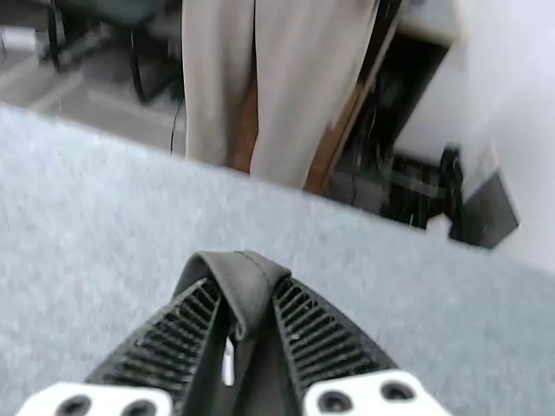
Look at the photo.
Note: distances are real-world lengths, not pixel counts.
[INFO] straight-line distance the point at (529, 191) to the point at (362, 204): 0.54m
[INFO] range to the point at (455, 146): 1.41m
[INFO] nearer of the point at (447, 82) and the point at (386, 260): the point at (386, 260)
